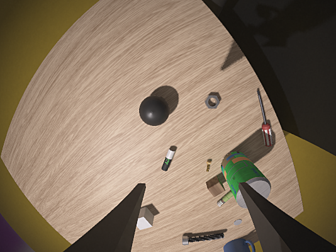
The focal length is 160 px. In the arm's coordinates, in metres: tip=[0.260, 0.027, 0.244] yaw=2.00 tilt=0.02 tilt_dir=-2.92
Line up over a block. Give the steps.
Block: at (215, 186)
Spot straight below the gripper: (184, 126)
Offset right in the picture: about 0.068 m
Offset up in the picture: about -0.127 m
Picture right, in the arm's axes = (cos(yaw), sin(yaw)) = (cos(2.00), sin(2.00)) = (-0.416, 0.909)
Picture up, in the arm's axes = (-sin(yaw), cos(yaw)) = (-0.909, -0.416)
Move = offset right * picture right + offset up * picture up = 0.068 * (-0.416, 0.909) + (-0.127) * (-0.909, -0.416) = (0.087, 0.115) m
New position = tip + move = (0.260, 0.027) + (0.087, 0.115) = (0.347, 0.142) m
Length of the move = sqrt(0.087^2 + 0.115^2) = 0.144 m
Lined up to begin with (within 0.02 m)? 0.144 >= 0.02, so no
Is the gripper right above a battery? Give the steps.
Battery: at (168, 159)
Spot straight below the gripper: (184, 126)
Offset right in the picture: about -0.034 m
Offset up in the picture: about -0.069 m
Picture right, in the arm's axes = (cos(yaw), sin(yaw)) = (cos(2.00), sin(2.00)) = (-0.416, 0.909)
Picture up, in the arm's axes = (-sin(yaw), cos(yaw)) = (-0.909, -0.416)
Move = offset right * picture right + offset up * picture up = -0.034 * (-0.416, 0.909) + (-0.069) * (-0.909, -0.416) = (0.077, -0.002) m
New position = tip + move = (0.260, 0.027) + (0.077, -0.002) = (0.337, 0.025) m
Length of the move = sqrt(0.077^2 + (-0.002)^2) = 0.077 m
Lined up (within 0.02 m)? 0.077 >= 0.02, so no
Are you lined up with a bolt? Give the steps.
Bolt: at (208, 164)
Spot straight below the gripper: (184, 126)
Offset right in the picture: about 0.053 m
Offset up in the picture: about -0.081 m
Picture right, in the arm's axes = (cos(yaw), sin(yaw)) = (cos(2.00), sin(2.00)) = (-0.416, 0.909)
Picture up, in the arm's axes = (-sin(yaw), cos(yaw)) = (-0.909, -0.416)
Move = offset right * picture right + offset up * picture up = 0.053 * (-0.416, 0.909) + (-0.081) * (-0.909, -0.416) = (0.052, 0.082) m
New position = tip + move = (0.260, 0.027) + (0.052, 0.082) = (0.312, 0.109) m
Length of the move = sqrt(0.052^2 + 0.082^2) = 0.097 m
Lined up (within 0.02 m)? 0.097 >= 0.02, so no
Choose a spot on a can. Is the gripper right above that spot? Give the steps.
Can: at (243, 173)
Spot straight below the gripper: (184, 126)
Offset right in the picture: about 0.099 m
Offset up in the picture: about -0.058 m
Picture right, in the arm's axes = (cos(yaw), sin(yaw)) = (cos(2.00), sin(2.00)) = (-0.416, 0.909)
Picture up, in the arm's axes = (-sin(yaw), cos(yaw)) = (-0.909, -0.416)
Move = offset right * picture right + offset up * picture up = 0.099 * (-0.416, 0.909) + (-0.058) * (-0.909, -0.416) = (0.012, 0.114) m
New position = tip + move = (0.260, 0.027) + (0.012, 0.114) = (0.272, 0.141) m
Length of the move = sqrt(0.012^2 + 0.114^2) = 0.115 m
Lined up (within 0.02 m)? 0.115 >= 0.02, so no
